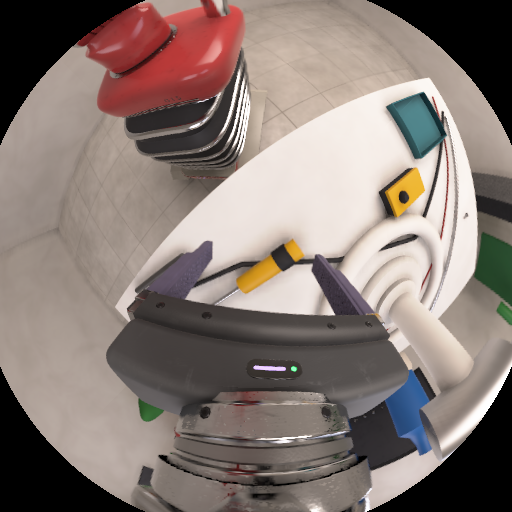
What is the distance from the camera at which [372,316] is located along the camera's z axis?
76 mm

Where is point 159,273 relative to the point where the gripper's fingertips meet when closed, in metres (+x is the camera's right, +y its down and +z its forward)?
(-0.233, 0.040, 0.136)

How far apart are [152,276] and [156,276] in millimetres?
15

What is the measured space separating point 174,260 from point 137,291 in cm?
17.8

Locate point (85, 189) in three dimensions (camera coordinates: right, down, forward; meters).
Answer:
(-1.685, -0.657, 0.945)

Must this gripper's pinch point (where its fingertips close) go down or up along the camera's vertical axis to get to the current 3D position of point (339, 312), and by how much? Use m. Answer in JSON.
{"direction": "down", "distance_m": 0.047}

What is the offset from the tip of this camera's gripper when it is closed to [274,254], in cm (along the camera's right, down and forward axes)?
(2.4, -0.3, 9.7)

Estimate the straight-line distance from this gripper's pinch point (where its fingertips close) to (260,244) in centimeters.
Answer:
12.8

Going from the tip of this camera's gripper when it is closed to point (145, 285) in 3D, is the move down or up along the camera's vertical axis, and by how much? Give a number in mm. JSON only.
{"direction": "down", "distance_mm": 75}

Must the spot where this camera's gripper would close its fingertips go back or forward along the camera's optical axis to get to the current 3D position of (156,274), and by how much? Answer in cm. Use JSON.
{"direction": "forward", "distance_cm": 13.9}

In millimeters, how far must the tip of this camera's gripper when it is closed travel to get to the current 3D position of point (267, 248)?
130

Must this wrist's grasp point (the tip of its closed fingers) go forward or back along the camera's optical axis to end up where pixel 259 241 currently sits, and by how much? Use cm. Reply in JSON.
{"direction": "forward", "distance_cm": 12.3}

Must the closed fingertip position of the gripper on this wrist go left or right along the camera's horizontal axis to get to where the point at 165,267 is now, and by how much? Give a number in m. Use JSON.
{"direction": "left", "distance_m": 0.212}

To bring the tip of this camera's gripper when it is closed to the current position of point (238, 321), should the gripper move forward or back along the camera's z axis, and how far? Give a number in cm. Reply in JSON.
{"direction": "back", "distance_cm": 13.9}

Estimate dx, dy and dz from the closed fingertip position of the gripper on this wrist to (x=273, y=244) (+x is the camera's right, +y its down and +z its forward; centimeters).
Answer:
(2.5, -2.3, 12.4)

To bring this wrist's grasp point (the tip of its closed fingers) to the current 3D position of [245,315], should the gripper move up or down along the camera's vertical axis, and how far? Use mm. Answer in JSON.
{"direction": "down", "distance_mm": 27}

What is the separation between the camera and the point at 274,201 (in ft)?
0.99

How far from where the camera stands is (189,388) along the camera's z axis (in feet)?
0.12

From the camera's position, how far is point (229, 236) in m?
0.33
